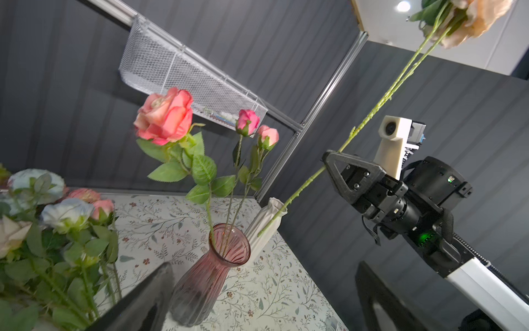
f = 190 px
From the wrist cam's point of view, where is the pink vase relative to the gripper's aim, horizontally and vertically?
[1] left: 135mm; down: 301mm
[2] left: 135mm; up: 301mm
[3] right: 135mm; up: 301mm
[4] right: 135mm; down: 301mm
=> 1
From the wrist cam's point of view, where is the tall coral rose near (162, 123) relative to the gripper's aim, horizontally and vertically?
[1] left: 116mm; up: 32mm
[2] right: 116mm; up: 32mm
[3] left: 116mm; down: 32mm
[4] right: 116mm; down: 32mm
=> 1
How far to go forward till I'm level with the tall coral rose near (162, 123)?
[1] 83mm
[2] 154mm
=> 2
